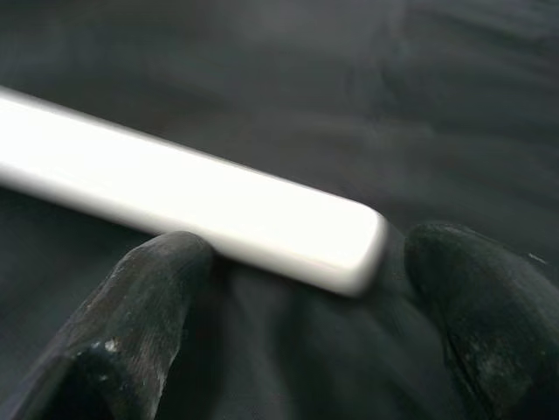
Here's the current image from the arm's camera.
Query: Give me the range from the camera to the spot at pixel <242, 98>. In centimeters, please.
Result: Around 15.6cm
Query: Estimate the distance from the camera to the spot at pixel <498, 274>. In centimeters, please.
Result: Around 6.7cm
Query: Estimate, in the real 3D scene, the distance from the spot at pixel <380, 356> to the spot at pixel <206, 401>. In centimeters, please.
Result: Around 4.8cm
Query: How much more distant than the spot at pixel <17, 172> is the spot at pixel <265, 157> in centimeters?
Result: Around 3.7cm
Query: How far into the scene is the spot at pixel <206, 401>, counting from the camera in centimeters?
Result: Around 9.0cm
